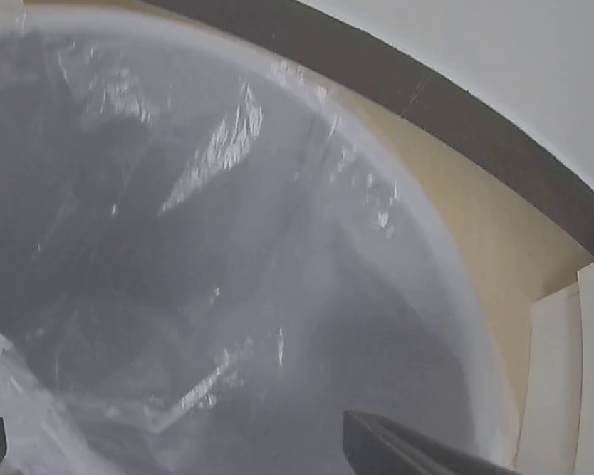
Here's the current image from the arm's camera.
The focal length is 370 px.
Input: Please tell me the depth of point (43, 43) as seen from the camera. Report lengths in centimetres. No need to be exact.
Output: I'd say 10cm.
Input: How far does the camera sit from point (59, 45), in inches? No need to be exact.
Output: It's roughly 4in from the lens.
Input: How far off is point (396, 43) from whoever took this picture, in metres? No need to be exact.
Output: Point (396, 43) sits about 0.50m away.
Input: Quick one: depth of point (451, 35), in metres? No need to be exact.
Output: The camera is 0.47m from point (451, 35).
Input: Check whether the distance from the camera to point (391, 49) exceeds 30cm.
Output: Yes.
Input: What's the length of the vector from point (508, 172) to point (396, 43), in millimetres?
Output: Approximately 277mm.
